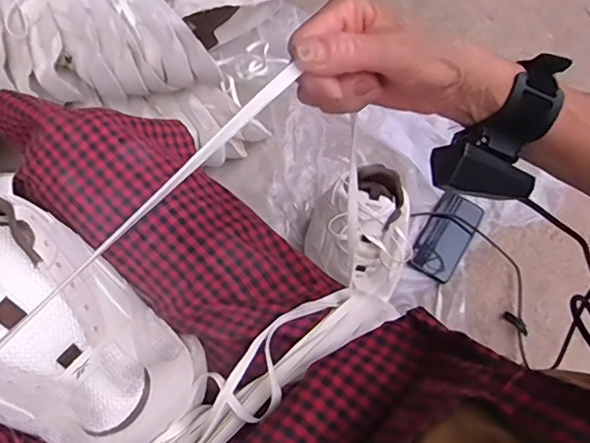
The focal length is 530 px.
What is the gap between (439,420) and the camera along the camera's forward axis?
0.266 metres

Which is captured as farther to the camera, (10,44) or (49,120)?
(10,44)

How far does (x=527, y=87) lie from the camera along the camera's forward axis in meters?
0.327

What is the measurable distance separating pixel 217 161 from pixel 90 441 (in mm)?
580

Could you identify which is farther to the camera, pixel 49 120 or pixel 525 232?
pixel 525 232

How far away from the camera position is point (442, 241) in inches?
34.71

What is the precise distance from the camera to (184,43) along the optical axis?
73.3 centimetres

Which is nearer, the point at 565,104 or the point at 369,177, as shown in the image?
the point at 565,104

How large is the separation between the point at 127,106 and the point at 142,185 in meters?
0.445

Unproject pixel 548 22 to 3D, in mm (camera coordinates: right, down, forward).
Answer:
(523, -412, 1100)

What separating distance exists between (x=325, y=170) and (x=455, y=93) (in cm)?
58.4

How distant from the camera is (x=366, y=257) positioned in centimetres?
78.1

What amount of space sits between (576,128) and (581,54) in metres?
0.882

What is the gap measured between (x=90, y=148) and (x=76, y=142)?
1.2 cm

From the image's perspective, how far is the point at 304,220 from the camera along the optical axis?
2.921 feet

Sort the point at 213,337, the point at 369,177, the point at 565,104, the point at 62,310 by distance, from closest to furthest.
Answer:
the point at 565,104 → the point at 62,310 → the point at 213,337 → the point at 369,177

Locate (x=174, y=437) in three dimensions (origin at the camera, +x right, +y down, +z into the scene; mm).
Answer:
(-92, 165, 406)

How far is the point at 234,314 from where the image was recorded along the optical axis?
423 mm

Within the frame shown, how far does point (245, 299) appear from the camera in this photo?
42.0 cm

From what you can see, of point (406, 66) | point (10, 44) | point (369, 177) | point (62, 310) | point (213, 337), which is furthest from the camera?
point (369, 177)

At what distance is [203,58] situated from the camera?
0.749 meters

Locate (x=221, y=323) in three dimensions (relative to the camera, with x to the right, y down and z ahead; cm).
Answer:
(-5.9, 8.1, 42.3)

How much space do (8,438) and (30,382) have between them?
0.171ft
